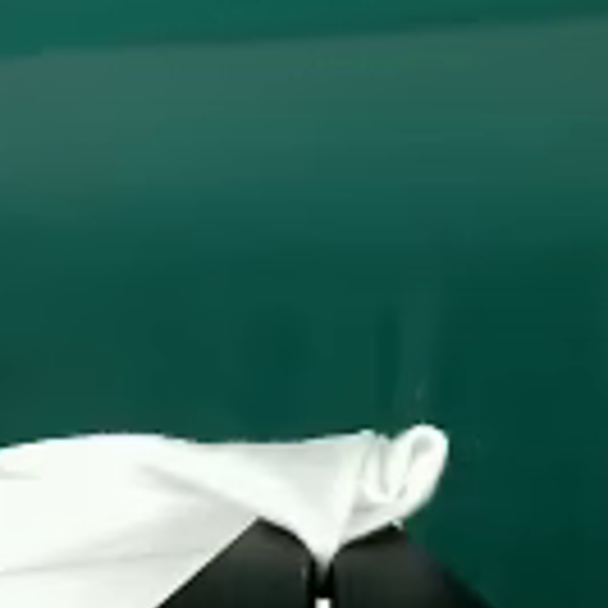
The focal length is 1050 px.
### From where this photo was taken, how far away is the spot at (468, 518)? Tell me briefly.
It's 21.2 inches away.

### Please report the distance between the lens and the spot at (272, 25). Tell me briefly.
25.8 inches from the camera.

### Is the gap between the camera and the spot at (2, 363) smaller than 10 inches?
Nope

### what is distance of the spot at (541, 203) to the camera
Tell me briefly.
It's about 23.5 inches away.

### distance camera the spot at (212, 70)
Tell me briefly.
Approximately 25.7 inches.

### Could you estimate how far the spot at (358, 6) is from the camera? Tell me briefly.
The spot at (358, 6) sits about 25.7 inches away.

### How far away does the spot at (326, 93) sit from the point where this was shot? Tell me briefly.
Its depth is about 25.0 inches.

